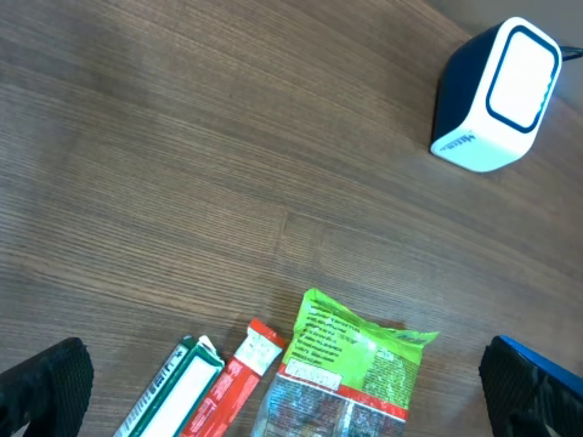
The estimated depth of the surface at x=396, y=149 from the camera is 15 in.
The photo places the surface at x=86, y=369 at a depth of 4 in.
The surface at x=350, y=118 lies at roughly 15 in from the camera.
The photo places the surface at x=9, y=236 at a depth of 10 in.
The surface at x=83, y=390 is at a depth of 4 in.
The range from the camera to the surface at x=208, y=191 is 12 in.
